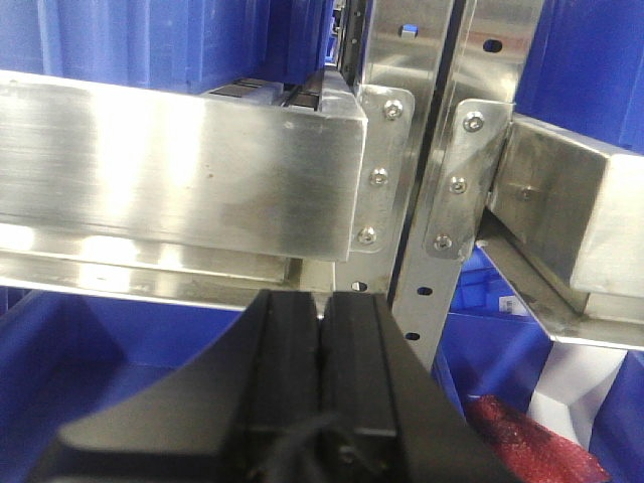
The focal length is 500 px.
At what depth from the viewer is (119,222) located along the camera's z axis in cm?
23.0

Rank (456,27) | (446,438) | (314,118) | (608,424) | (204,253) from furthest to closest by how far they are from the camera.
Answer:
1. (608,424)
2. (456,27)
3. (204,253)
4. (314,118)
5. (446,438)

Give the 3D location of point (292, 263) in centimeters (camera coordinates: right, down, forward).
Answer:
(-1.0, 2.3, 25.5)

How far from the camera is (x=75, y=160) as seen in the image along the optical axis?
22.0 cm

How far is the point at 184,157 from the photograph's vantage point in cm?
21.8

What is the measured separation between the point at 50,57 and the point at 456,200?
271mm

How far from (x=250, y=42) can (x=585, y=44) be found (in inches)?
13.01

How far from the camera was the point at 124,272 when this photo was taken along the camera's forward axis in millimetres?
255

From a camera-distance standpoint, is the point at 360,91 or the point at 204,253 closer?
the point at 204,253

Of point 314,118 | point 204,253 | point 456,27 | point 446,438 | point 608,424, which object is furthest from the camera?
point 608,424

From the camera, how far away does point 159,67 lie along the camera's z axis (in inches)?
10.89

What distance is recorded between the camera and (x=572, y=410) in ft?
3.06

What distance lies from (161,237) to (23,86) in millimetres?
85

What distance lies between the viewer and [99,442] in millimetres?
57

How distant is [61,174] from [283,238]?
0.10 meters

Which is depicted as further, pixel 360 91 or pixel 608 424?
pixel 608 424

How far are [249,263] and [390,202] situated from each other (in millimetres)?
152

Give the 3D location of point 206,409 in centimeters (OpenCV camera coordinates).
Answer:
(-1.4, 2.6, 6.7)

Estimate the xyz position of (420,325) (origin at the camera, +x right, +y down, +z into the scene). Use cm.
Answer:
(9.1, 9.0, 42.1)

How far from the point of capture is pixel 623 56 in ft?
1.28

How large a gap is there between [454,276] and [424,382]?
0.33 meters

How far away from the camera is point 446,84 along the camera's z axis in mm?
348

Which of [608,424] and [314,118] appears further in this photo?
[608,424]
